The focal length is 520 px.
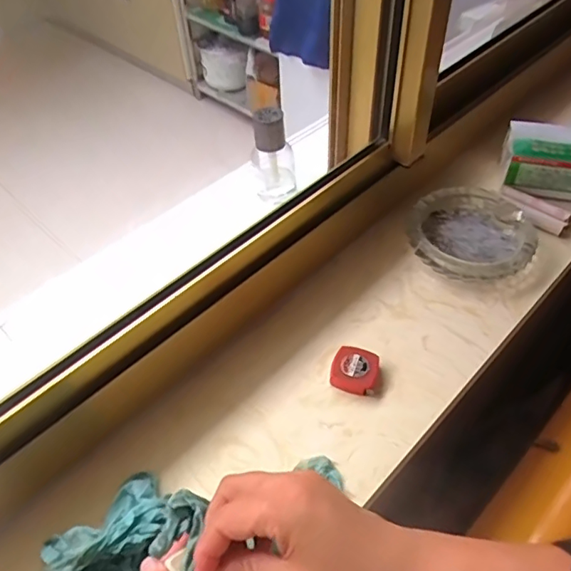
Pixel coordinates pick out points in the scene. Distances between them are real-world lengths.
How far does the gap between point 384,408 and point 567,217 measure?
0.390 metres

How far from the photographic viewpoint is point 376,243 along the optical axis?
0.669 meters

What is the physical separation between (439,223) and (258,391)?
33.8cm

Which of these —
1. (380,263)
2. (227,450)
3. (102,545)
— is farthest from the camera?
(380,263)

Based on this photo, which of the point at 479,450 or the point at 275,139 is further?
the point at 479,450

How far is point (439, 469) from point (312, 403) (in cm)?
78.5

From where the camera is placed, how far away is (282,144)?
687 mm

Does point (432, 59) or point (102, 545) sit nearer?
point (102, 545)

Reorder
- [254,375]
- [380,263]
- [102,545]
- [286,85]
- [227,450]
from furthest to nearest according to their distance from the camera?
[286,85] → [380,263] → [254,375] → [227,450] → [102,545]

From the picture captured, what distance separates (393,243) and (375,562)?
446 mm

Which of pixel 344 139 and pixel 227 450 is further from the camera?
pixel 344 139

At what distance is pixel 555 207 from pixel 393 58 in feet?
1.038

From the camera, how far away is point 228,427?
52.7 cm

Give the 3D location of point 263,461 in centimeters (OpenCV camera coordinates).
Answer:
(-2.1, 16.9, 50.0)

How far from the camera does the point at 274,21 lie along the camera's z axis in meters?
2.458

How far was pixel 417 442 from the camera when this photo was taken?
49.8 cm

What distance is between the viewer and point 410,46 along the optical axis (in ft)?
1.818

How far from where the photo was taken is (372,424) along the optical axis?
51.7 cm

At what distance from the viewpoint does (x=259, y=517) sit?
0.285 metres

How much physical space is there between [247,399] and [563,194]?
0.529 meters

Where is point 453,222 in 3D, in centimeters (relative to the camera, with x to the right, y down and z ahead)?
(22.6, -8.4, 70.0)

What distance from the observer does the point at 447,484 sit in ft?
3.849

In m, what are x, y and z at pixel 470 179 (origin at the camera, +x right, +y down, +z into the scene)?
(0.293, -0.169, 0.828)
